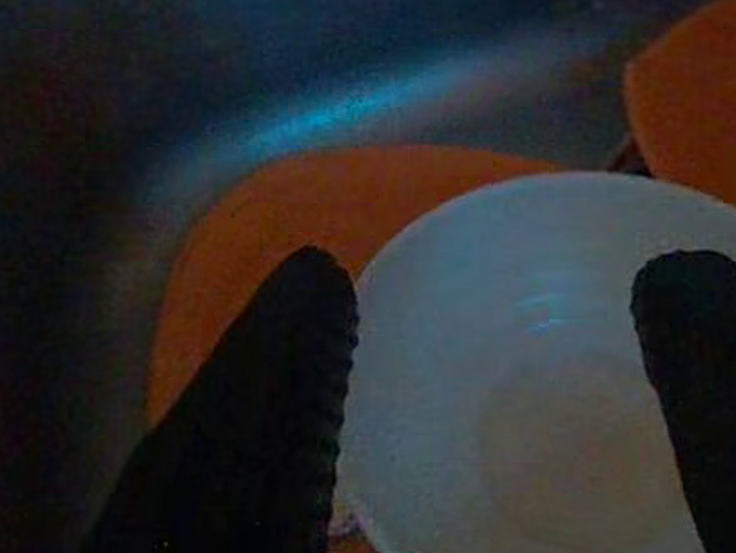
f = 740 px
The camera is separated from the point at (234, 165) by 33.3 centimetres.
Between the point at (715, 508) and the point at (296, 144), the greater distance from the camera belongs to the point at (296, 144).
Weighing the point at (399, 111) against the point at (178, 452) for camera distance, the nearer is the point at (178, 452).
